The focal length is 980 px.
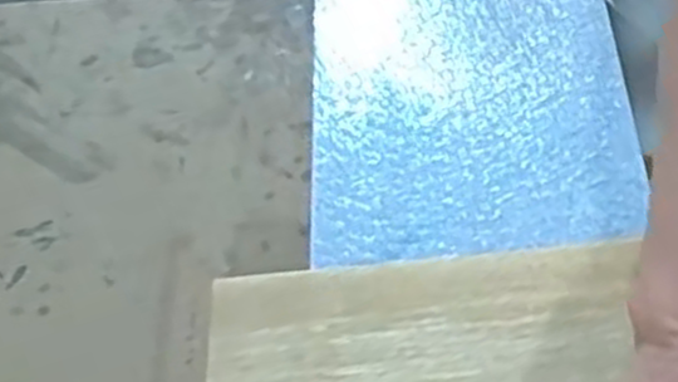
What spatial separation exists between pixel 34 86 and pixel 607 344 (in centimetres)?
43.6

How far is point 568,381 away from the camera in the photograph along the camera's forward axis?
0.489 meters

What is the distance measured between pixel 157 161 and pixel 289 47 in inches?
4.94

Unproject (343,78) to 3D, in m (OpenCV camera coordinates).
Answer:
(0.003, -0.070, 0.615)

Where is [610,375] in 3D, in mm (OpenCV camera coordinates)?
(135, 91, 484)

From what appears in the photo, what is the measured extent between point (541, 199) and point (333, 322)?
0.137m

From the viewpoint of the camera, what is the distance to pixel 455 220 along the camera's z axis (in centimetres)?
55.5

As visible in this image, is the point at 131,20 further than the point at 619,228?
Yes

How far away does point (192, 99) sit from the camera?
692 millimetres

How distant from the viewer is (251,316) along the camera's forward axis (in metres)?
0.538

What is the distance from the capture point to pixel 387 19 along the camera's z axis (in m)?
0.646

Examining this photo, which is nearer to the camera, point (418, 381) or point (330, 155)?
point (418, 381)

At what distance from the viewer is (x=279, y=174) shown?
64.3 centimetres

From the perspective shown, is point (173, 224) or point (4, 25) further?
point (4, 25)

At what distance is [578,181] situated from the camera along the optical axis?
0.562m

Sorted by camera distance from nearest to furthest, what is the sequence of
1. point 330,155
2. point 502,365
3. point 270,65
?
point 502,365, point 330,155, point 270,65

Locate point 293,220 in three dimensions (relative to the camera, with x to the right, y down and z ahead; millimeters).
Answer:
(-27, 18, 623)

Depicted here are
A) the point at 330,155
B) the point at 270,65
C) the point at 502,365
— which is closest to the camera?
the point at 502,365

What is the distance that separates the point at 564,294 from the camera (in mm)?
520

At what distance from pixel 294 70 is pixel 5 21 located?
0.226 m

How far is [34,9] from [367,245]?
0.364m

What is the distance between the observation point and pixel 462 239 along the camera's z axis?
1.798 ft

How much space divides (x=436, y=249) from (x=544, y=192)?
0.073 meters
